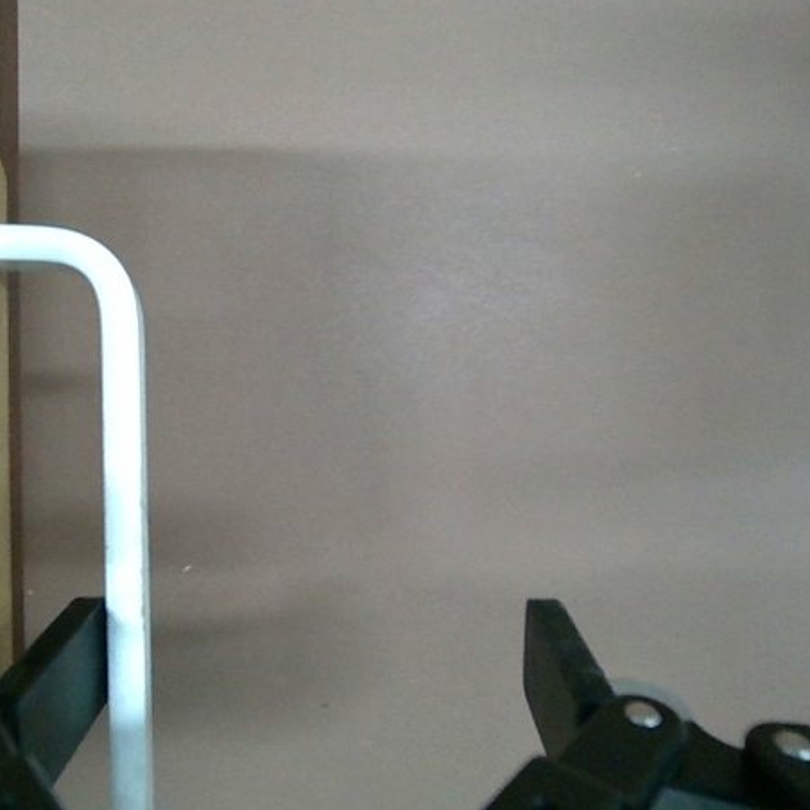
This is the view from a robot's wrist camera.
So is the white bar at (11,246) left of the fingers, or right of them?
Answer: Left.
